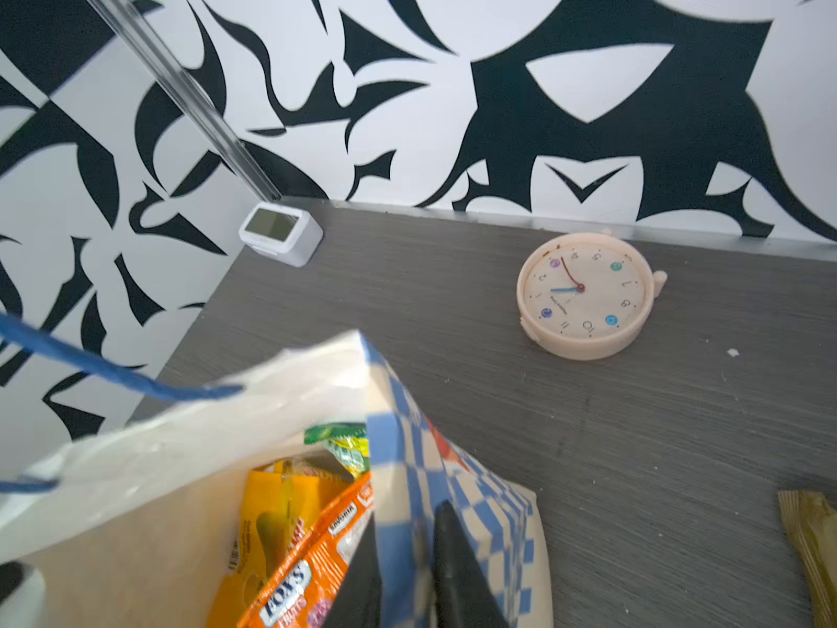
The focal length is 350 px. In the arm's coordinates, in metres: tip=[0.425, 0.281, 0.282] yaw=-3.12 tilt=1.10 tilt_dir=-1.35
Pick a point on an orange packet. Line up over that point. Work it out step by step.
Orange packet: pixel (294, 603)
Where the gripper would land: (409, 518)
Gap right in the image ~ -0.124 m
Gap up in the image ~ -0.025 m
Image right, in the arm's axes = (cos(yaw), sin(yaw)) = (cos(-3.12), sin(-3.12)) = (-1.000, -0.022)
Image up, in the arm's axes = (-sin(yaw), cos(yaw)) = (0.022, -1.000)
Move = gap right * image right + gap up * image up = -0.124 * (-1.000, -0.022) + (-0.025) * (0.022, -1.000) = (0.123, 0.028) m
New position = tip + move = (0.425, 0.281) + (0.123, 0.028) = (0.548, 0.309) m
Distance to move = sqrt(0.123**2 + 0.028**2) = 0.126 m
Already lined up (within 0.02 m)? 0.126 >= 0.02, so no
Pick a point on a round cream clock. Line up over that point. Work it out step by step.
Round cream clock: pixel (590, 286)
Where the gripper would land: (409, 518)
Gap right in the image ~ 0.111 m
Gap up in the image ~ 0.213 m
Image right, in the arm's axes = (cos(yaw), sin(yaw)) = (cos(-3.12), sin(-3.12)) = (-1.000, -0.022)
Image up, in the arm's axes = (-sin(yaw), cos(yaw)) = (0.022, -1.000)
Move = gap right * image right + gap up * image up = 0.111 * (-1.000, -0.022) + 0.213 * (0.022, -1.000) = (-0.106, -0.215) m
New position = tip + move = (0.425, 0.281) + (-0.106, -0.215) = (0.319, 0.066) m
Distance to move = sqrt((-0.106)**2 + (-0.215)**2) = 0.240 m
Already lined up (within 0.02 m)? 0.240 >= 0.02, so no
